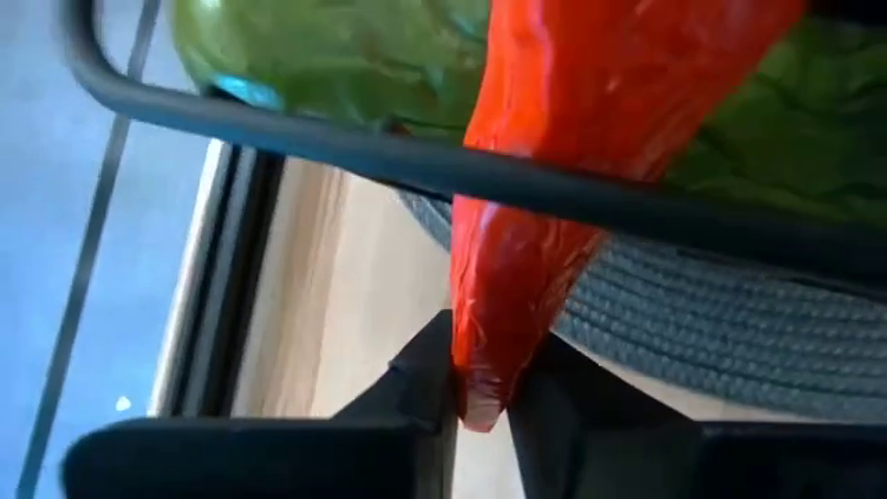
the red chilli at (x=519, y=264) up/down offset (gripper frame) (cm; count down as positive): -3.3
